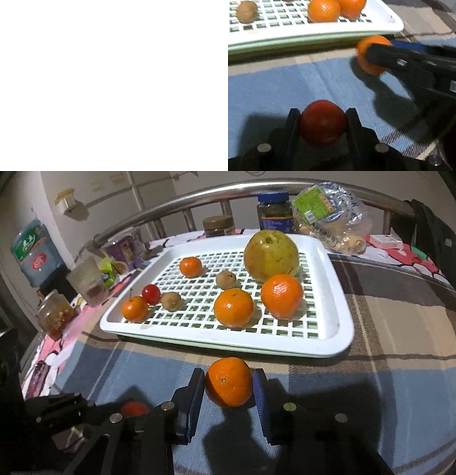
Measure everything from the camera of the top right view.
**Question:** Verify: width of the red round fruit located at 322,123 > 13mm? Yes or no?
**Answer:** Yes.

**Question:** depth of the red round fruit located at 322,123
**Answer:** I'd say 10.1cm.

